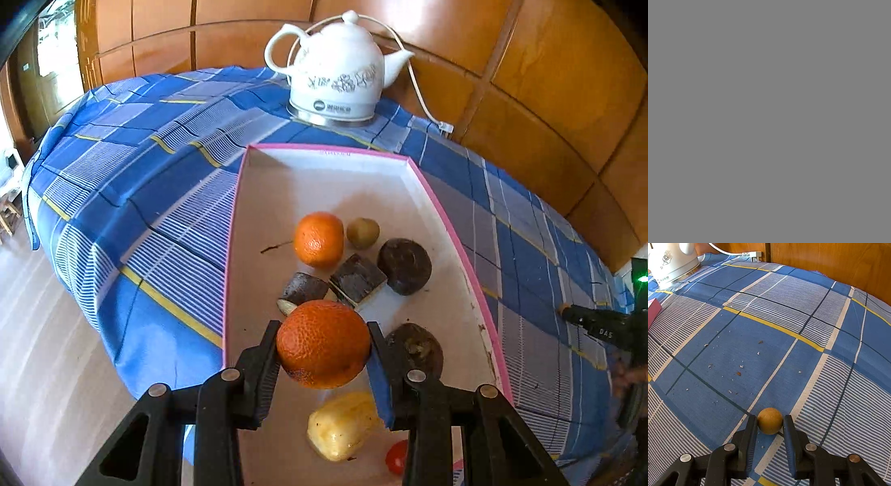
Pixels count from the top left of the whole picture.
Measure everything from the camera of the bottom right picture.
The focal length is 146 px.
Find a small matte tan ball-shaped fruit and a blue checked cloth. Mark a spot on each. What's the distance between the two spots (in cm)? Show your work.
Small matte tan ball-shaped fruit: at (769, 420), depth ≈ 11.9 cm
Blue checked cloth: at (820, 334), depth ≈ 17.6 cm
Difference in the image plane ≈ 11.5 cm
Depth difference = 17.6 − 11.9 = 5.7 cm
Total distance = √(difference in the image plane² + depth difference²) = √(11.5² + 5.7²) = 12.8 cm
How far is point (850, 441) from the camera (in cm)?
12.1
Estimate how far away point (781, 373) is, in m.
0.15
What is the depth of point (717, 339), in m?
0.18
